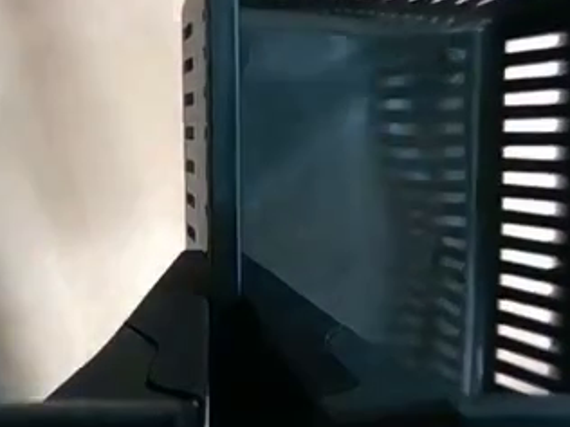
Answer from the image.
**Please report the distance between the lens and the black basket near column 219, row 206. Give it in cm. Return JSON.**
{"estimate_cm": 9.1}

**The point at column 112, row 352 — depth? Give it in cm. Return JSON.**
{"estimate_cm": 6.8}

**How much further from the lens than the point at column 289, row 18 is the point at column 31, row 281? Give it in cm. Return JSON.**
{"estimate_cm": 7.1}

